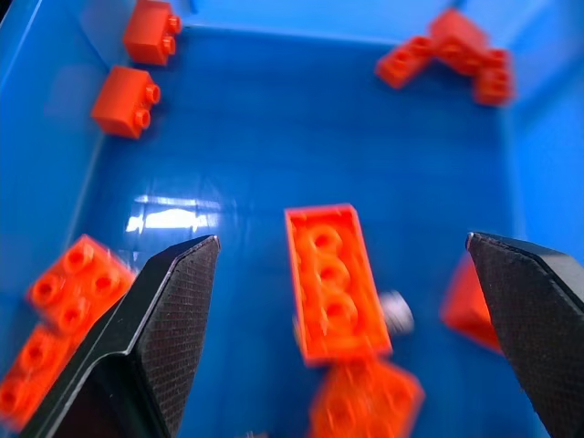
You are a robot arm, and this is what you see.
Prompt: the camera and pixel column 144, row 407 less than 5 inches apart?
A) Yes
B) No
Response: A

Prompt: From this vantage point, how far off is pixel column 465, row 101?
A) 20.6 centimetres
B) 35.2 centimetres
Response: A

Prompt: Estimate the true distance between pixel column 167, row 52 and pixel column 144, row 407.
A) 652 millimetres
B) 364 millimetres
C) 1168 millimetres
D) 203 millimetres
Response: D

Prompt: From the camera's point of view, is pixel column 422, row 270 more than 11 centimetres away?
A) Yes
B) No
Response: A

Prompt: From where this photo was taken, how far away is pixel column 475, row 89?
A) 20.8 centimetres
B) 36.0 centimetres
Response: A

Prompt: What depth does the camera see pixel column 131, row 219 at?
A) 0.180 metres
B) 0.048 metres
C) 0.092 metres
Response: A

